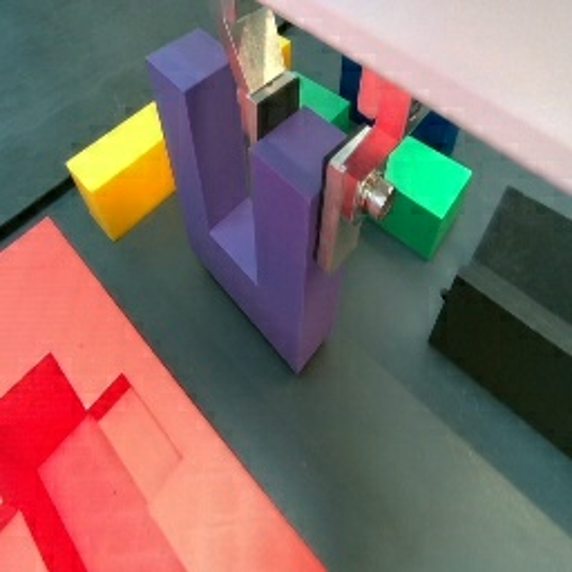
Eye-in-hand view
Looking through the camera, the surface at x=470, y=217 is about 255 millimetres away.
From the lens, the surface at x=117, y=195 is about 244 millimetres away.
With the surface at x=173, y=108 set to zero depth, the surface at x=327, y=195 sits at -46 millimetres.
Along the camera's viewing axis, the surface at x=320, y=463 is 180 millimetres out.
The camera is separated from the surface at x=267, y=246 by 157 millimetres.
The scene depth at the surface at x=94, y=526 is 162 millimetres.
